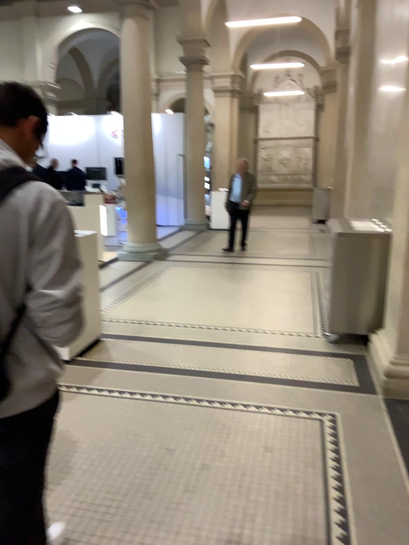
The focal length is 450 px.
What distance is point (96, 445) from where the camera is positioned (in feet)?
8.42

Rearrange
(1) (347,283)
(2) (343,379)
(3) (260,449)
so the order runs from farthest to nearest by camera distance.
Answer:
(1) (347,283)
(2) (343,379)
(3) (260,449)

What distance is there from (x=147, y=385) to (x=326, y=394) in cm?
127

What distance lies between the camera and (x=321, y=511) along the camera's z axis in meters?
2.08

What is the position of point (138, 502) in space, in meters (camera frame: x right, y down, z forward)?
(-0.31, 1.08, 2.13)

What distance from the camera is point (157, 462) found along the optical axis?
2.42 m

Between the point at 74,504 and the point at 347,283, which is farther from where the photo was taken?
the point at 347,283

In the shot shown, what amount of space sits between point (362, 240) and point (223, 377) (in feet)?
5.30

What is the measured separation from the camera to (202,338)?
4.25 meters

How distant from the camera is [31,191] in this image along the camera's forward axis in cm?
103

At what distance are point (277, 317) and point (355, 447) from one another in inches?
90.9

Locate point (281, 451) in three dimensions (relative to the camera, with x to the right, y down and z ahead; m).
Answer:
(0.42, 1.00, 2.51)

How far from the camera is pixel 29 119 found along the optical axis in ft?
3.96

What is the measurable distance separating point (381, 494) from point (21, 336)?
1.92 m

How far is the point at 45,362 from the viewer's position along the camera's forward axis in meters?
1.15

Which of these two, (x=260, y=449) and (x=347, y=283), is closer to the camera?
(x=260, y=449)

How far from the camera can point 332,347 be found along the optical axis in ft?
13.2

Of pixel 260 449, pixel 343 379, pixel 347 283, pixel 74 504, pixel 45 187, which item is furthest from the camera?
pixel 347 283

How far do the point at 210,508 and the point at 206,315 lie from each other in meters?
2.86

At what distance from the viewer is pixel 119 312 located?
4941 mm

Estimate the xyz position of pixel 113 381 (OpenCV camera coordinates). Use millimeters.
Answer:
(-683, 815, 3357)

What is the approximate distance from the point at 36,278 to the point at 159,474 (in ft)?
5.47
